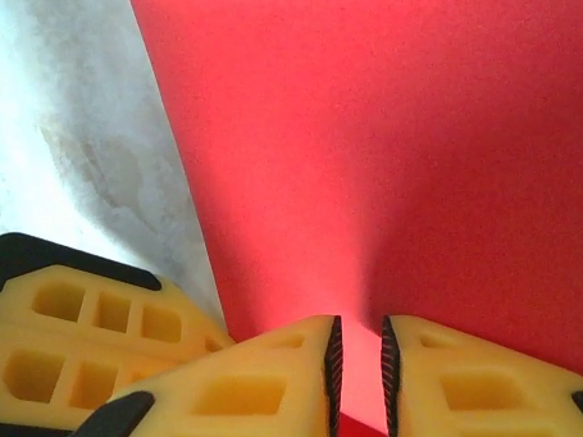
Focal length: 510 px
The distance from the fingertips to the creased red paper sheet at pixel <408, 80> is 50 millimeters.
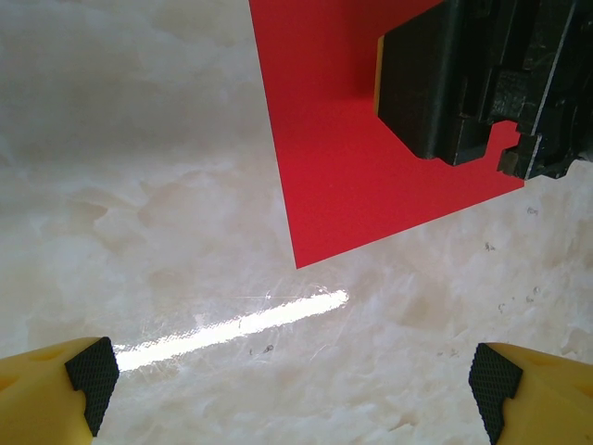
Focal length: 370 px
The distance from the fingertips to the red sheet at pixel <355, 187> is 128 millimeters.
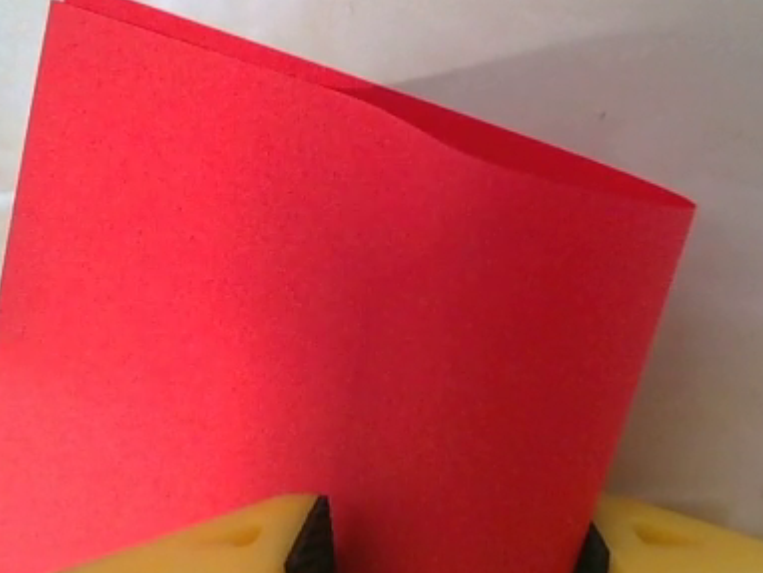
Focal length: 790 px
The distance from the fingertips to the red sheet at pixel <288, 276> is 37 millimeters.
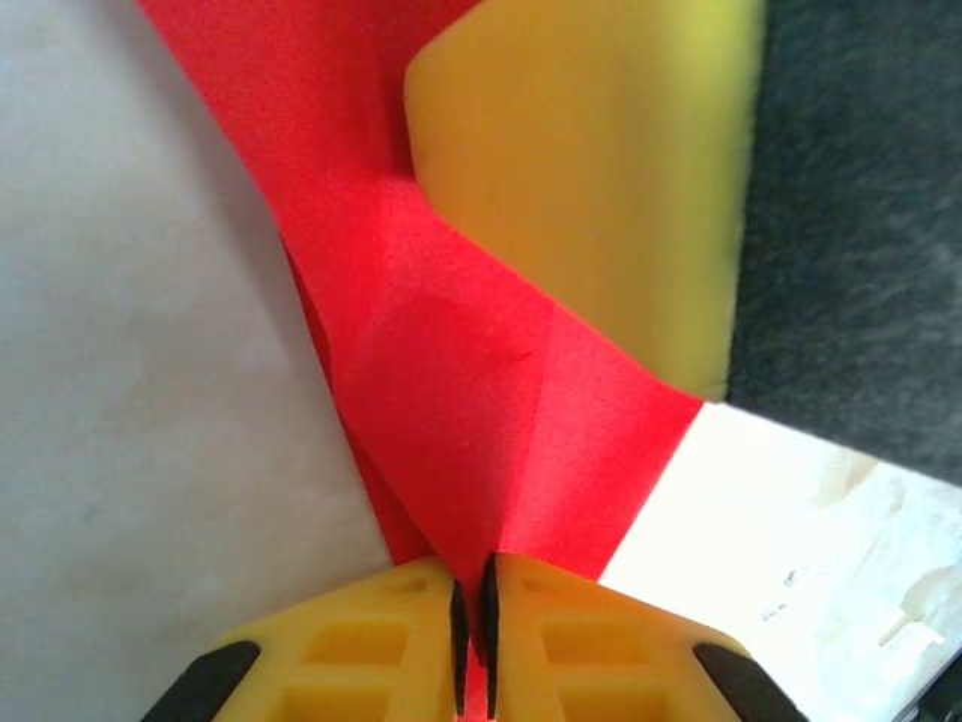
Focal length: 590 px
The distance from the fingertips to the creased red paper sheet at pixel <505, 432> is 26 millimeters.
